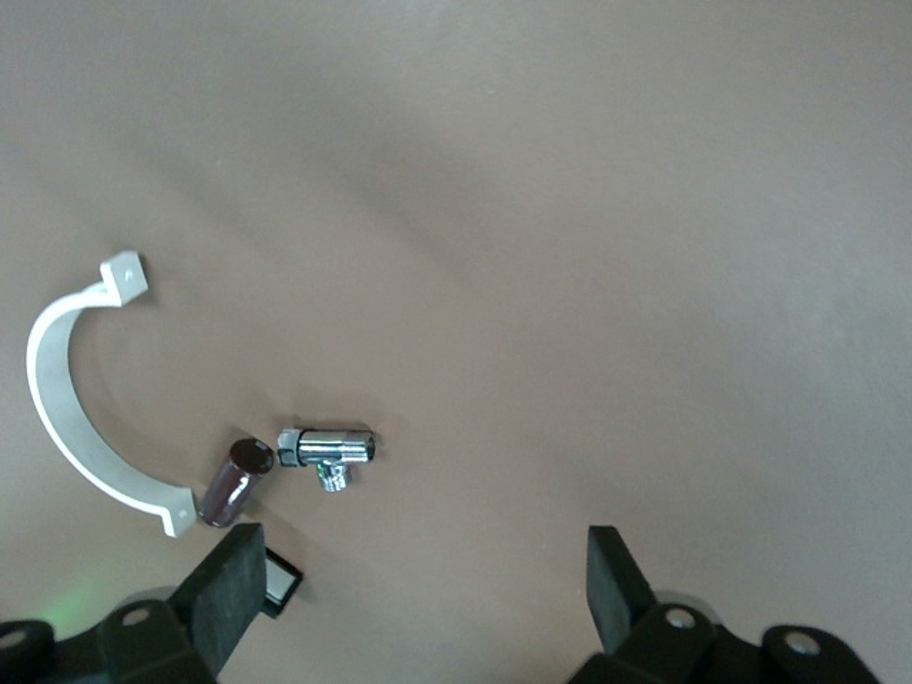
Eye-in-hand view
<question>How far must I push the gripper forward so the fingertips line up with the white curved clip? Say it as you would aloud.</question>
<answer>Nine inches</answer>
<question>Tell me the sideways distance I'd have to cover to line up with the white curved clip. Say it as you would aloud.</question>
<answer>Ten inches to the left</answer>
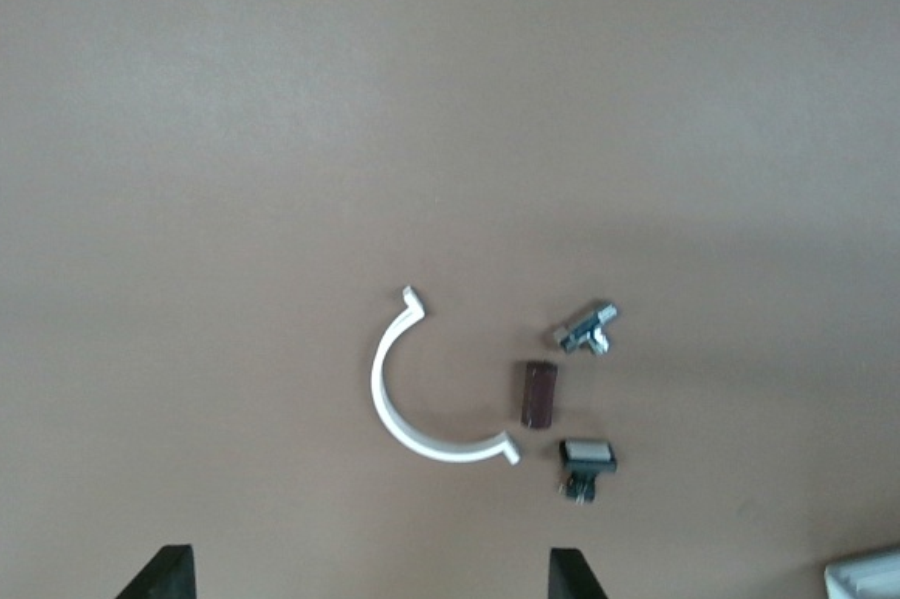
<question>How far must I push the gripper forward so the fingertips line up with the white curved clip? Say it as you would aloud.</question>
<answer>Seventeen inches</answer>
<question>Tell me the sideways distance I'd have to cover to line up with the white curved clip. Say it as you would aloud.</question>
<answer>One inch to the right</answer>
